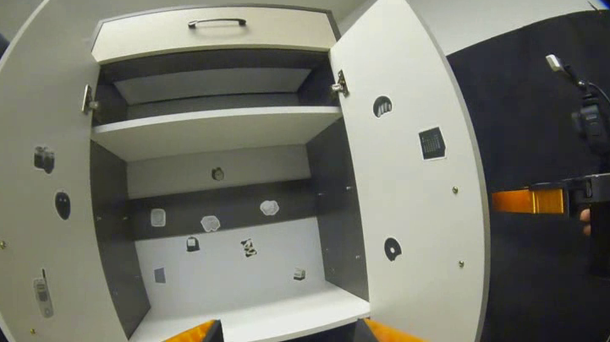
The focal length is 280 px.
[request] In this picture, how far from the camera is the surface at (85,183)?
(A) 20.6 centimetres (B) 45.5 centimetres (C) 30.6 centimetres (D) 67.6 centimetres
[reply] C
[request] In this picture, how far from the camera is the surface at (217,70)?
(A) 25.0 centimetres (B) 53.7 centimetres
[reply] B
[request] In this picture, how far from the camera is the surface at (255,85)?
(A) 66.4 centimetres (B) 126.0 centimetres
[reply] A
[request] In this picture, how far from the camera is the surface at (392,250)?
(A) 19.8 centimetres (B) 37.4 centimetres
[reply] B
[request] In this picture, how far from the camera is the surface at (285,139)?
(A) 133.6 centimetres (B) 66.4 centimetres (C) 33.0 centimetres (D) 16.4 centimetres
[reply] B
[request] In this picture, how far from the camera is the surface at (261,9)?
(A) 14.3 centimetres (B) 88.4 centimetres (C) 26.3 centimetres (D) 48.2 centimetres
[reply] D
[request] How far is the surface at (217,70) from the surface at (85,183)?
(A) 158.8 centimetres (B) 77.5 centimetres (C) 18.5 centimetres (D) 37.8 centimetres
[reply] D
